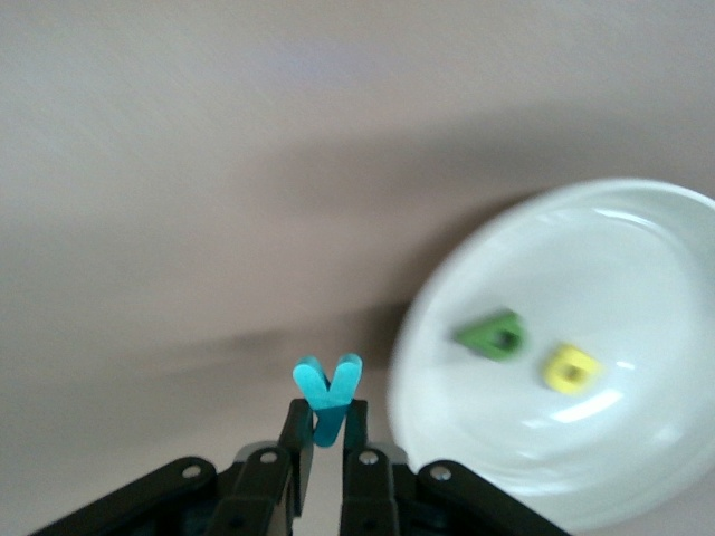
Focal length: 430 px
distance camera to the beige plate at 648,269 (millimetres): 221
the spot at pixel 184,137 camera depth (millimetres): 185
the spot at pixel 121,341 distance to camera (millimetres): 211
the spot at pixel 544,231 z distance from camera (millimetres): 207
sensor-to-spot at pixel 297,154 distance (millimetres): 192
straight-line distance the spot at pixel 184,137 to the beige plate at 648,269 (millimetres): 234
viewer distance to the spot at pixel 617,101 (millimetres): 198
